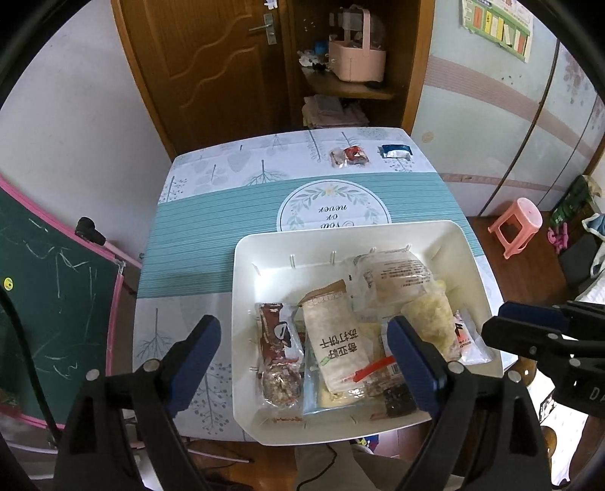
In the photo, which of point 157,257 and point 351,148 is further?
point 351,148

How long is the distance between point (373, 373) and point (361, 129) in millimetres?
588

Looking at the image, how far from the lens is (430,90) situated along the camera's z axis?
545 mm

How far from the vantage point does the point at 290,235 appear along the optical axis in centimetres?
29.4

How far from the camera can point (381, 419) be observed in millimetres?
213

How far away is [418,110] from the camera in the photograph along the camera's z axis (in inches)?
24.66

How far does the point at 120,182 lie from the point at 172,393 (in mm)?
1237

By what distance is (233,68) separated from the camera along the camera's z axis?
910 millimetres

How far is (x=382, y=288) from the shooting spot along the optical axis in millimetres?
263

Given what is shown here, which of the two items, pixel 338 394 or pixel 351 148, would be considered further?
pixel 351 148

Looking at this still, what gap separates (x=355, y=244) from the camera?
31.6 centimetres

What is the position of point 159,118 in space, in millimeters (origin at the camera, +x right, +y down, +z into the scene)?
(-883, -863, 1059)

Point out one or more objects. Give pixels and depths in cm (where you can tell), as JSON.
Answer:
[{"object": "white bin", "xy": [264, 246], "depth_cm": 30.7}, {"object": "pink stool", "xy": [516, 223]}, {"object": "beige cracker pack", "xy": [335, 335], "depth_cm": 24.9}, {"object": "pink basket", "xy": [355, 60], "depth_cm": 58.8}, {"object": "brown-and-white bar", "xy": [278, 347], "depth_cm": 27.5}]

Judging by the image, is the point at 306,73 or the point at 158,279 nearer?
the point at 158,279

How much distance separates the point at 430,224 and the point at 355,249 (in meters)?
0.116

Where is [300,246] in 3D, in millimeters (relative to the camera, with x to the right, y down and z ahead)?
(-1, -13, 315)

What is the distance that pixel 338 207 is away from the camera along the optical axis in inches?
16.44

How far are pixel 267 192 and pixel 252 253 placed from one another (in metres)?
0.184
